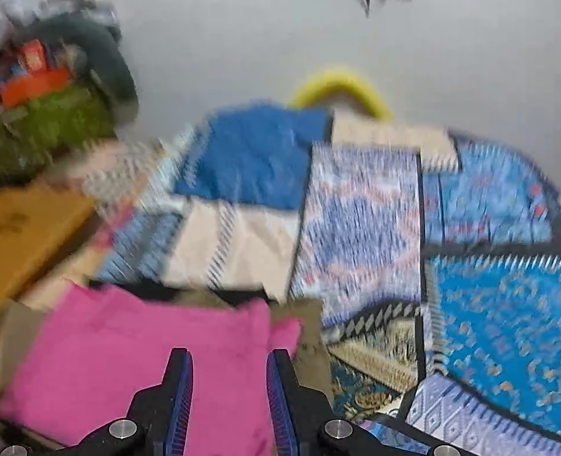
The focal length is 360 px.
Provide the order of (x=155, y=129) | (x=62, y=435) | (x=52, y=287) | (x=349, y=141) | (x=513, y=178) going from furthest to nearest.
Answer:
(x=155, y=129)
(x=349, y=141)
(x=513, y=178)
(x=52, y=287)
(x=62, y=435)

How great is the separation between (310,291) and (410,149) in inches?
11.65

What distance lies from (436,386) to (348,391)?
7.4 cm

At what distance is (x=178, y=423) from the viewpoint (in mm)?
77

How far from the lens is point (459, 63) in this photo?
107.9cm

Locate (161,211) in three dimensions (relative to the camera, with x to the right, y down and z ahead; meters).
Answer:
(-0.173, -0.026, 0.509)

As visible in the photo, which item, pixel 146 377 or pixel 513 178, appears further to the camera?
pixel 513 178

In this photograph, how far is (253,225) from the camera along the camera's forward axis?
1.660 ft

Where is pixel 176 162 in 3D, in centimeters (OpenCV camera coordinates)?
(-17.2, -11.3, 58.8)

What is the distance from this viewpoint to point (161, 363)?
278 millimetres

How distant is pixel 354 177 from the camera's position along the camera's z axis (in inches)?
21.39

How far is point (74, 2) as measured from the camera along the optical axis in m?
1.101

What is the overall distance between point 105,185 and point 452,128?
1181mm

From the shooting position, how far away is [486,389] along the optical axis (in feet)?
0.735

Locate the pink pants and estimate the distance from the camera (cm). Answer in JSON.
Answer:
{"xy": [143, 354], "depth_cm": 28.6}

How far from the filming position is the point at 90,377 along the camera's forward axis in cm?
26.2

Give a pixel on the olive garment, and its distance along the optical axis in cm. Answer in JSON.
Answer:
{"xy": [312, 347], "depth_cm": 29.5}

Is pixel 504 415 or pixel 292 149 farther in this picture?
pixel 292 149

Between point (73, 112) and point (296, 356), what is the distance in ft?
4.552
